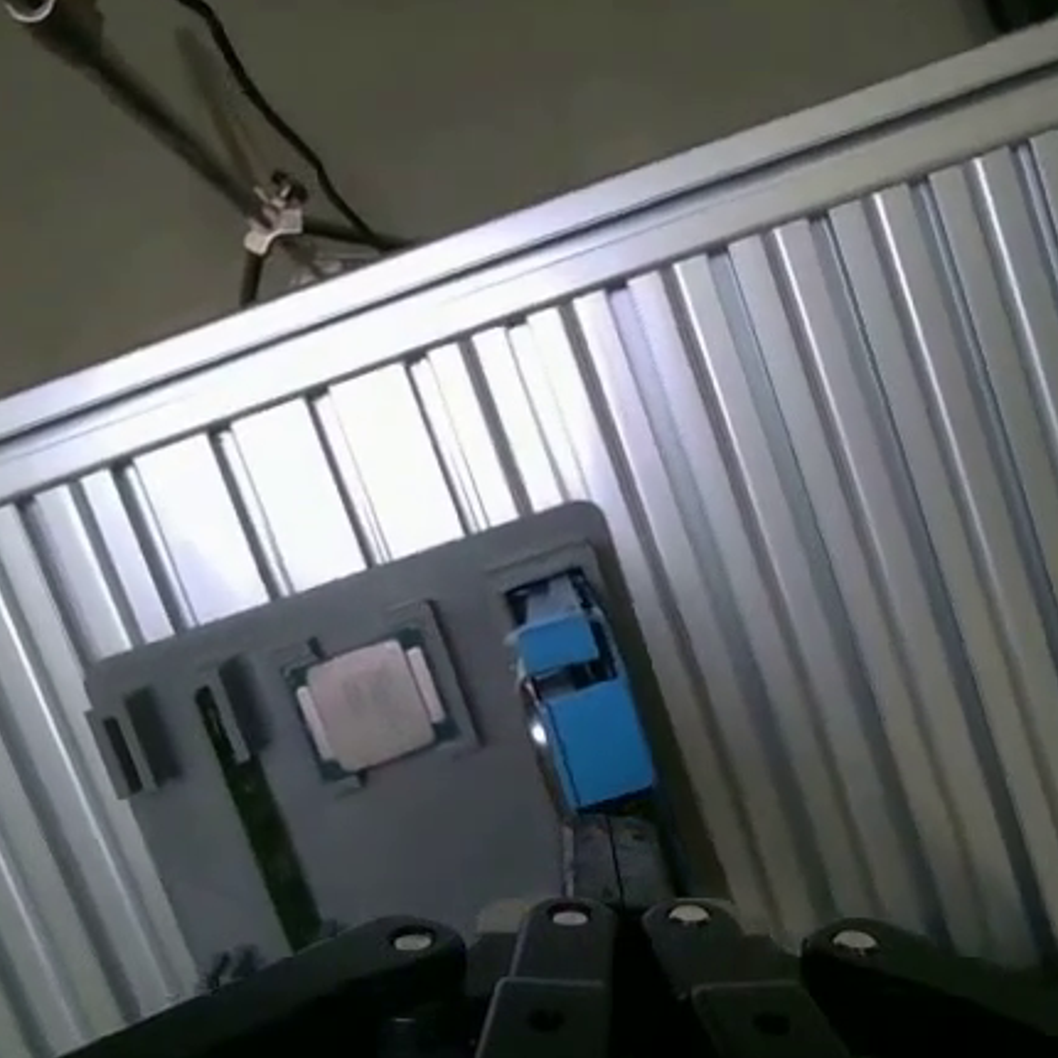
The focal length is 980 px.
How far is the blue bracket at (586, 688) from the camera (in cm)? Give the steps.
Real span ≈ 2.2 cm
Opposite edges: (533, 706), (626, 675)
Apparent span = √((626 − 533)² + (706 − 675)²) = 98 px
Depth = focal length × real span / apparent span = 980 × 2.2 / 98 = 22.0 cm
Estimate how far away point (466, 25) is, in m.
1.11
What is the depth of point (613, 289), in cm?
36.4
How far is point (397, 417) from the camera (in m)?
0.36
